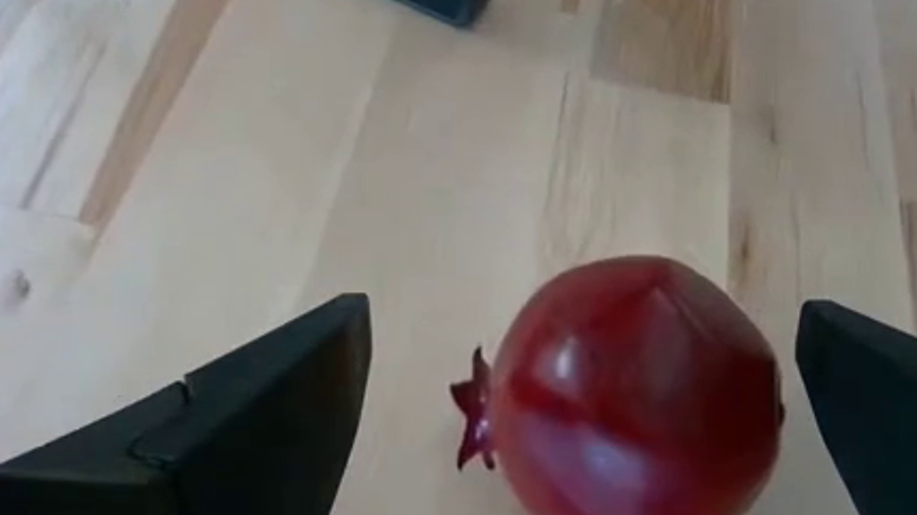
1. Calculate the gripper-frame translation, excluding approach, that aligns the gripper with the red fruit located at [625, 411]. Give it in millimetres.
4 mm to the right and 3 mm down
